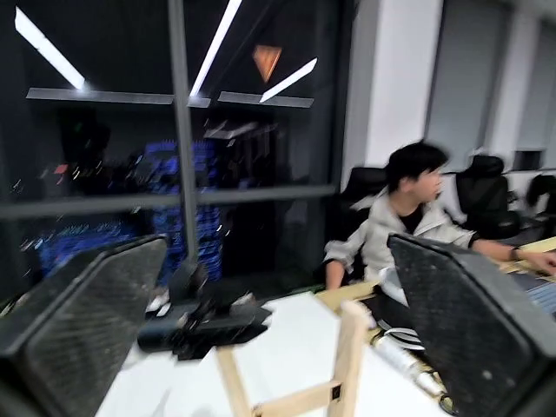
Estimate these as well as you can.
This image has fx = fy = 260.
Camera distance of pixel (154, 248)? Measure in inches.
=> Estimated at 3.5 in.
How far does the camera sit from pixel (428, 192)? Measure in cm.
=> 105.5 cm from the camera.
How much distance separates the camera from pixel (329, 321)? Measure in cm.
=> Roughly 70.4 cm.
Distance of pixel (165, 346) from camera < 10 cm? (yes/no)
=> no
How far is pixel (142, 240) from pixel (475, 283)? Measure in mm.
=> It comes to 91 mm.
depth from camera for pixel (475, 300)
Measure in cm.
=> Its depth is about 5.9 cm.
